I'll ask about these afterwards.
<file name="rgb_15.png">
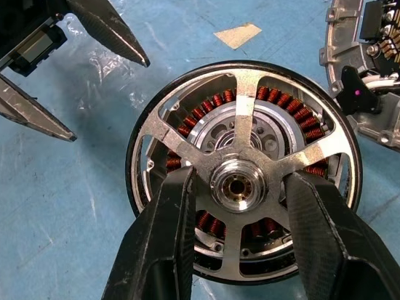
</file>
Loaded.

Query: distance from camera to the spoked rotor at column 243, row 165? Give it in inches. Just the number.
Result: 3.7
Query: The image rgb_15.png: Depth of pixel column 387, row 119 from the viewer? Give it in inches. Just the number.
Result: 3.9
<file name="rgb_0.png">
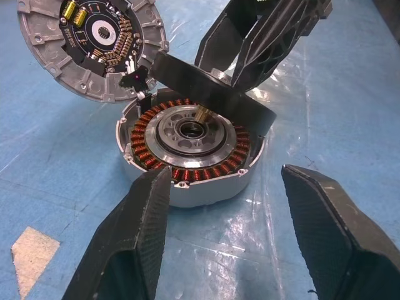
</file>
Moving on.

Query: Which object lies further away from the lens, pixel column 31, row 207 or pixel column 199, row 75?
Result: pixel column 31, row 207
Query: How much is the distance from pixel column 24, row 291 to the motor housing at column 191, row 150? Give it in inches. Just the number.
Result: 4.2
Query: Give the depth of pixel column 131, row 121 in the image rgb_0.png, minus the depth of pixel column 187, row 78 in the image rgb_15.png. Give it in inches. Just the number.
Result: 2.6
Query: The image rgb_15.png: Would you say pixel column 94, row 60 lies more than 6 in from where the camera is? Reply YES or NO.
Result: YES.
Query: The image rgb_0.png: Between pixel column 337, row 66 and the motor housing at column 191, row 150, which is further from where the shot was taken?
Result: pixel column 337, row 66
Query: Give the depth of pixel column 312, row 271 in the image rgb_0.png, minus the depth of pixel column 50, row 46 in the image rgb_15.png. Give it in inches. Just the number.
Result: -3.3
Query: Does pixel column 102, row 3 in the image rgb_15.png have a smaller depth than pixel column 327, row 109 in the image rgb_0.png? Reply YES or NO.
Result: YES.
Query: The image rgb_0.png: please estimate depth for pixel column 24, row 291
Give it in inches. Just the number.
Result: 4.5
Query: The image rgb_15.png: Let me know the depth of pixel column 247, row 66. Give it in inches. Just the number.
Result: 3.7
